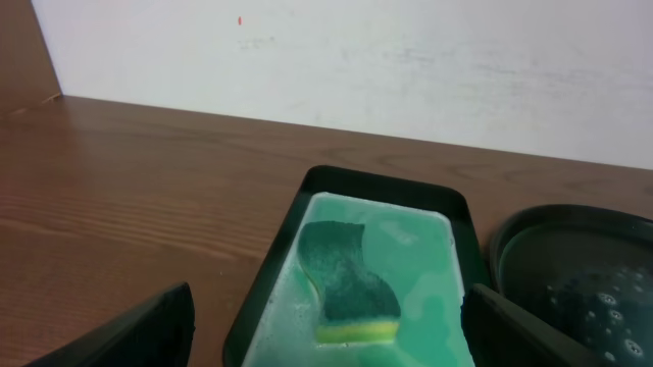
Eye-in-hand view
Operator: Does the spot at [280, 22] or the spot at [222, 313] sit farther from the camera?
Robot: The spot at [280, 22]
Operator: What's the as-the-crow-flies distance from the spot at [590, 263] to the spot at [222, 313]?
Robot: 38.3 cm
Operator: delta depth the spot at [239, 89] vs the spot at [235, 249]?
Robot: 24.9 cm
Operator: How much distance separates the camera from the spot at [298, 132]?
Robot: 58.0 cm
Operator: Where along the depth axis is the spot at [590, 263], counting from the camera?
Robot: 35.8 cm
Operator: Let me check the distance from the spot at [29, 181] to the spot at [298, 132].
Robot: 36.8 cm
